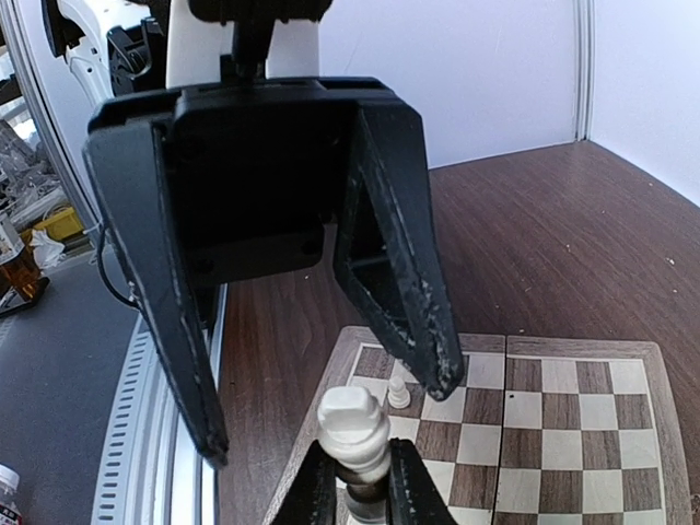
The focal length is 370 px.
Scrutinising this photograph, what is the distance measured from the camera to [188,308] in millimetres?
65

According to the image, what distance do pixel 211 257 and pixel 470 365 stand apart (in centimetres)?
22.1

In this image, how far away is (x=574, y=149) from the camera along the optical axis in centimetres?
60.3

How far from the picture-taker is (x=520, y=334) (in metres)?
0.314

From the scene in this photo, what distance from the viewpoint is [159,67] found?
0.170m

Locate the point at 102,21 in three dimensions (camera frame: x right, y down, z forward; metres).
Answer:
(-0.180, -0.169, 0.183)

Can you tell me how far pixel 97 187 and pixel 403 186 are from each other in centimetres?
7.2

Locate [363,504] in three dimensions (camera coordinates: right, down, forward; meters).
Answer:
(0.002, 0.063, 0.081)

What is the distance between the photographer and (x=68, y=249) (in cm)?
63.7

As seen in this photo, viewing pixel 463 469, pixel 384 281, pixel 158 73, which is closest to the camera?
pixel 384 281

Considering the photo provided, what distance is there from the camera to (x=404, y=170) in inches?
3.60

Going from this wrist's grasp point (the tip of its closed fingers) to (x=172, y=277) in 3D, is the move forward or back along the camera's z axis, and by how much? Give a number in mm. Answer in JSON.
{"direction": "back", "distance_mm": 27}

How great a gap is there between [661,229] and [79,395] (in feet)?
2.501

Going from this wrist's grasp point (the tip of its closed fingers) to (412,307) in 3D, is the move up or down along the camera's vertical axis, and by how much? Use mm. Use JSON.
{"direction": "up", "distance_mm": 43}

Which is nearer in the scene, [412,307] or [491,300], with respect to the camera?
[412,307]

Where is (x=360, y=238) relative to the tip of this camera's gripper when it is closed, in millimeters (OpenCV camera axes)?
(0, -61, 29)

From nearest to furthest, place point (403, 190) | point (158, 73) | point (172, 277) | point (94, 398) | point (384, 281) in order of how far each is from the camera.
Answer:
point (172, 277) → point (403, 190) → point (384, 281) → point (158, 73) → point (94, 398)

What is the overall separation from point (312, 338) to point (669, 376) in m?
0.343

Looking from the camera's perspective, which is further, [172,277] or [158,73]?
[158,73]

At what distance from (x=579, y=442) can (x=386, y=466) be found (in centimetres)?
20.3

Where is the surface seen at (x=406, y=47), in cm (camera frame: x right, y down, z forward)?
(8.5, -35.3, 54.6)

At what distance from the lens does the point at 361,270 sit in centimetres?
12.3

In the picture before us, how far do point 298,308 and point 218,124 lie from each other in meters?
0.319

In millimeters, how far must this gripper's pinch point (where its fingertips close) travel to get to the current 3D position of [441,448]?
159

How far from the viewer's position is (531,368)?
0.256 m

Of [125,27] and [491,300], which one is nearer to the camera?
[125,27]

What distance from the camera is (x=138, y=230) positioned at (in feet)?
0.219
